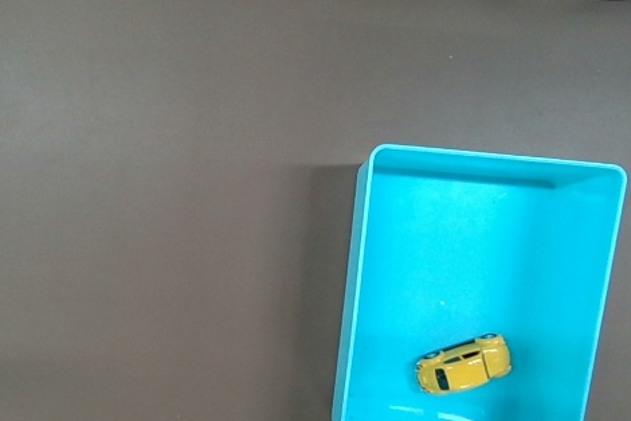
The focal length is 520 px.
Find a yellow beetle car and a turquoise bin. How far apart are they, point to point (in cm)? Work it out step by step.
Yellow beetle car: pixel (461, 367), depth ≈ 56.8 cm
Turquoise bin: pixel (475, 244), depth ≈ 58.3 cm
Offset in the image plane ≈ 13.8 cm
Depth offset = 58.3 - 56.8 = 1.5 cm
Total distance = √(offset in the image plane² + depth offset²) = √(13.8² + 1.5²) = 13.9 cm
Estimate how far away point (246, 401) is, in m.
0.611
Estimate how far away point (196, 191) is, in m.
0.575
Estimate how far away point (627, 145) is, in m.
0.569
